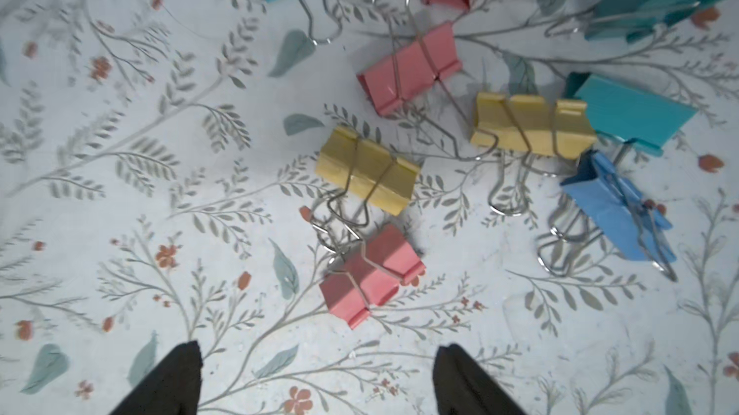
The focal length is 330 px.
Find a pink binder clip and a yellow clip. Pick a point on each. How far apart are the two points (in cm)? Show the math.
Pink binder clip: pixel (383, 265), depth ~ 16.9 cm
Yellow clip: pixel (393, 191), depth ~ 16.8 cm
Offset across the image ~ 3.5 cm
Depth offset = 16.9 - 16.8 = 0.1 cm
Straight-line distance = sqrt(offset across the image**2 + depth offset**2) = sqrt(3.5**2 + 0.1**2) = 3.5 cm
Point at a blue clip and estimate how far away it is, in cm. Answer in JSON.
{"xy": [604, 193], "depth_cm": 15.5}
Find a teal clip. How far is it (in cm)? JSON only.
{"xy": [627, 113], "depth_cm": 16.6}
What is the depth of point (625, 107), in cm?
16.5
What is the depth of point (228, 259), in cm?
19.0
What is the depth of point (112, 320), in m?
0.193
